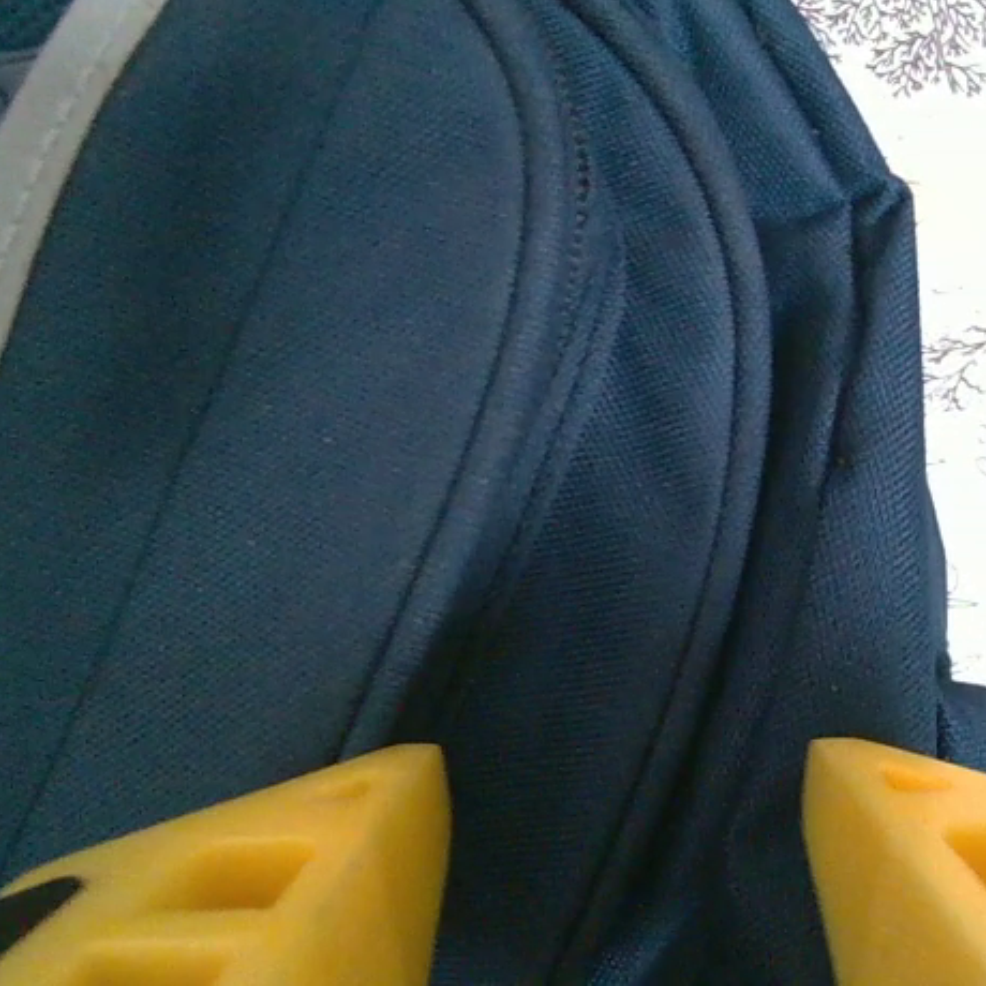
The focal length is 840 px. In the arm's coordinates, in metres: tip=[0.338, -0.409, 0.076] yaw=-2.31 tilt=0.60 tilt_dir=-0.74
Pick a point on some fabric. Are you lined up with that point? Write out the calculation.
Fabric: pixel (461, 386)
Going straight down, the gripper lands at: (634, 768)
Offset right in the picture ≈ -0.018 m
Offset up in the picture ≈ 0.043 m
Picture right, in the arm's axes = (cos(yaw), sin(yaw)) = (cos(-2.31), sin(-2.31)) = (-0.674, -0.739)
Picture up, in the arm's axes = (-sin(yaw), cos(yaw)) = (0.739, -0.674)
Move = offset right × picture right + offset up × picture up = -0.018 × (-0.674, -0.739) + 0.043 × (0.739, -0.674) = (0.044, -0.016) m
Target = tip + move = (0.338, -0.409) + (0.044, -0.016) = (0.382, -0.425) m
Length of the move = √(0.044² + (-0.016)²) = 0.047 m
Lined up (within 0.02 m)? 0.047 ≥ 0.02, so no
